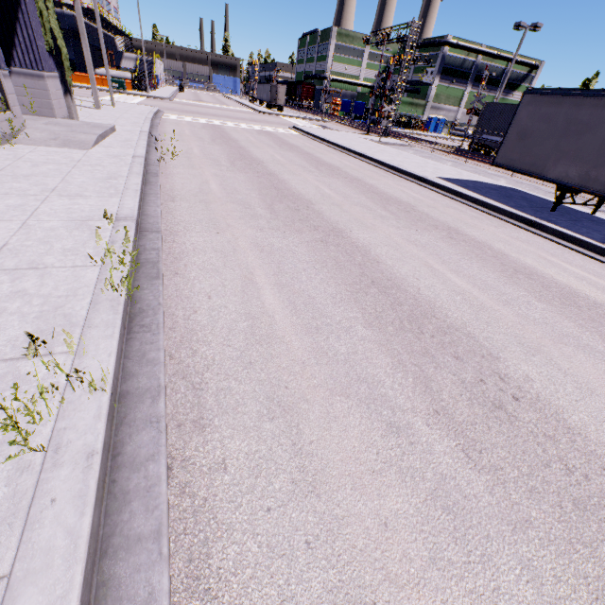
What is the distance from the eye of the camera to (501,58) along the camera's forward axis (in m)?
57.4

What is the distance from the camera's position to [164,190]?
8016mm

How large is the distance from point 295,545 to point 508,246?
28.7 ft

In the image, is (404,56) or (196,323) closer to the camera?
(196,323)

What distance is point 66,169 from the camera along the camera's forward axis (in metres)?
7.48

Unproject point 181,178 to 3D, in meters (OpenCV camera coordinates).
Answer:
(-3.70, -3.79, 9.22)

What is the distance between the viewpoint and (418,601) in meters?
1.91

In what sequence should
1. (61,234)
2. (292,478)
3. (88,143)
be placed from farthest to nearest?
(88,143), (61,234), (292,478)

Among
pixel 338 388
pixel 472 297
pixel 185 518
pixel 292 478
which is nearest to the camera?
pixel 185 518

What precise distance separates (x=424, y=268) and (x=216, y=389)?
4.81 m

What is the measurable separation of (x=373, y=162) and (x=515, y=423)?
16.6 metres

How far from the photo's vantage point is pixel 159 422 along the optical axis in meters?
2.59

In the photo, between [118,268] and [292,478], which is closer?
[292,478]

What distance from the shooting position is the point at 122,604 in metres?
1.68

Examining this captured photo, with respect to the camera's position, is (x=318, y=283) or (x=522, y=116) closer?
(x=318, y=283)

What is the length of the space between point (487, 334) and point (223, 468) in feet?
13.3

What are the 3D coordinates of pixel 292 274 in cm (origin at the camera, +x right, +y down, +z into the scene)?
(-17, -48, 519)

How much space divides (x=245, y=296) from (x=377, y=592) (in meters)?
3.45

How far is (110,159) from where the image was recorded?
8.89 meters

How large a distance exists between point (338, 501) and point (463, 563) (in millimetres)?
917

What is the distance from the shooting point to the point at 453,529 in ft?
7.46

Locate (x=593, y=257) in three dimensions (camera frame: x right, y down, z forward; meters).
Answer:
(7.79, -1.20, 8.10)

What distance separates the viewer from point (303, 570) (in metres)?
1.96
